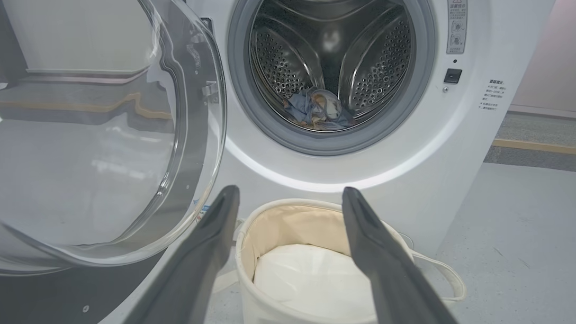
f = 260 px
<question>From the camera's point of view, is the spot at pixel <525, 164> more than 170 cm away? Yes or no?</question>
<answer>no</answer>
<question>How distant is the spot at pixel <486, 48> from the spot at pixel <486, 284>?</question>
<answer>56.1 cm</answer>
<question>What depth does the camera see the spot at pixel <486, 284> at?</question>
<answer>59.0 cm</answer>
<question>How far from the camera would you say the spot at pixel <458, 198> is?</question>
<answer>47.9 cm</answer>
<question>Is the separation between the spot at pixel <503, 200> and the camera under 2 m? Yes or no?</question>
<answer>yes</answer>
